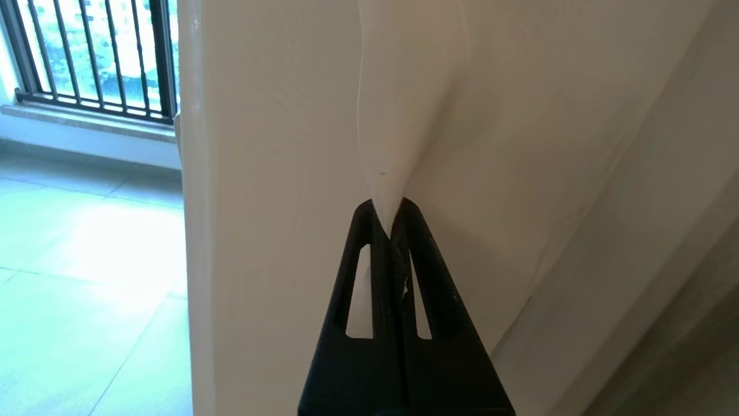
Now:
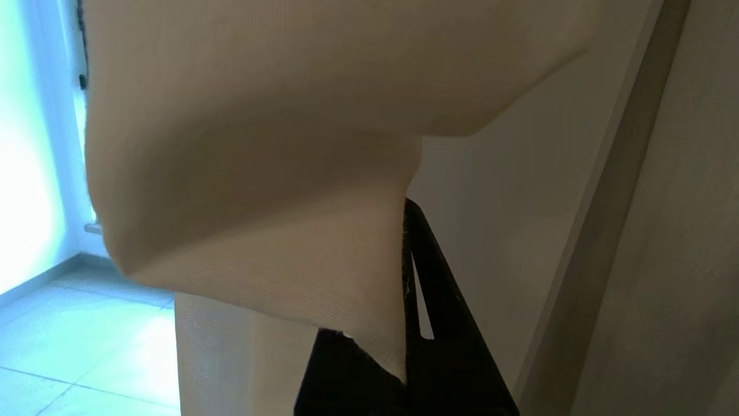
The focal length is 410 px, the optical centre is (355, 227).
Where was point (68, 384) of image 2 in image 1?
[13, 271]
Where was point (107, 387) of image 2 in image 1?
[56, 273]
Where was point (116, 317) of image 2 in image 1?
[54, 206]
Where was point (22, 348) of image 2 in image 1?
out of view
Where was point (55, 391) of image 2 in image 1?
[0, 277]
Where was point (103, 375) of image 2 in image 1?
[51, 261]
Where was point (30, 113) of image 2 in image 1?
out of view
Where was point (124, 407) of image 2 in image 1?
[78, 290]
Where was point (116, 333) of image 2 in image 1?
[57, 222]
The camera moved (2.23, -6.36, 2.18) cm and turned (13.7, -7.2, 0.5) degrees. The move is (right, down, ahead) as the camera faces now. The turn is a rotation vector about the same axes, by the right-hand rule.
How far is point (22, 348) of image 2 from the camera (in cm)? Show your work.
Match in image 1: out of view, so can't triangulate
Depth ≈ 181.3 cm
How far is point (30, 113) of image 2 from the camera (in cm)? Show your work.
Match in image 1: out of view, so can't triangulate
Depth ≈ 205.1 cm
